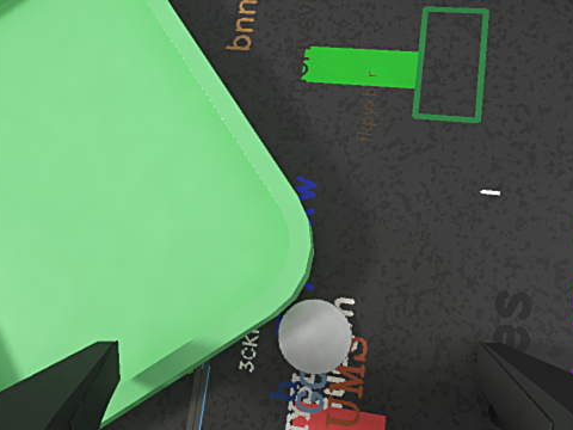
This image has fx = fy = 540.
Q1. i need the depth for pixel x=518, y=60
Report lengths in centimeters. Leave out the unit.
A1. 15.6

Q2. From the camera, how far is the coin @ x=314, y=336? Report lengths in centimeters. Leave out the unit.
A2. 14.5

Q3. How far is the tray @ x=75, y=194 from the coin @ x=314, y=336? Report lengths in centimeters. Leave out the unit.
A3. 8.3

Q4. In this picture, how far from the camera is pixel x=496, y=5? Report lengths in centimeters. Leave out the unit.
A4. 16.0

